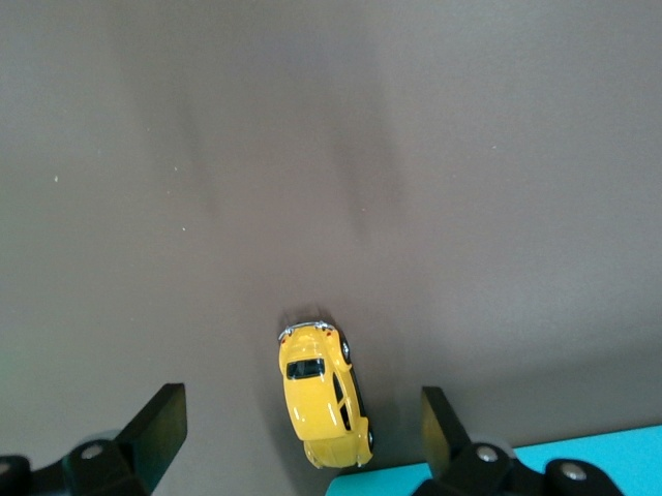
The approach-axis offset between the TCP and the yellow beetle car is 8 centimetres.
The alignment correction needed for the yellow beetle car in the tool frame is 1 centimetre to the right and 4 centimetres down.
